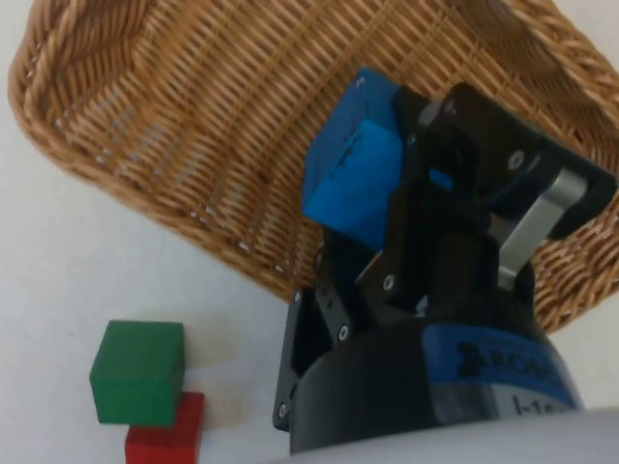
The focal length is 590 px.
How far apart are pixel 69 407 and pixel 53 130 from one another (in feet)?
0.916

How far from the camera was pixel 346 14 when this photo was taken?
0.278 m

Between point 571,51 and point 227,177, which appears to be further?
point 227,177

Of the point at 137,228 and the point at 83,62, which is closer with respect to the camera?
the point at 83,62

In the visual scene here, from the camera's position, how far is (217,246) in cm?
29.8

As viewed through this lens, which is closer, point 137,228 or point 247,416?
point 137,228

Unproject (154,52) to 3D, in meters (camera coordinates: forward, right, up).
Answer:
(0.288, -0.076, 0.092)

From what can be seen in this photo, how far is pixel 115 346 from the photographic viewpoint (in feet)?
1.283

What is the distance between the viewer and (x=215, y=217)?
30.1cm

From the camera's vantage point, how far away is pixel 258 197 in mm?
321

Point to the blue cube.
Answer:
[352, 177]

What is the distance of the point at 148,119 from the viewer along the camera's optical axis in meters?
0.298

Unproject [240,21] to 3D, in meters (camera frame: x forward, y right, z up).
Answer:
(0.280, -0.034, 0.105)

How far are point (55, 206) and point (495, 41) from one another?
26.1cm

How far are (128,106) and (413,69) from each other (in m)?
0.143

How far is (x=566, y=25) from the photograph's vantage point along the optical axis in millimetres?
237

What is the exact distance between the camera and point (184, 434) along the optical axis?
0.426 m

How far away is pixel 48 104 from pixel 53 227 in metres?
0.122
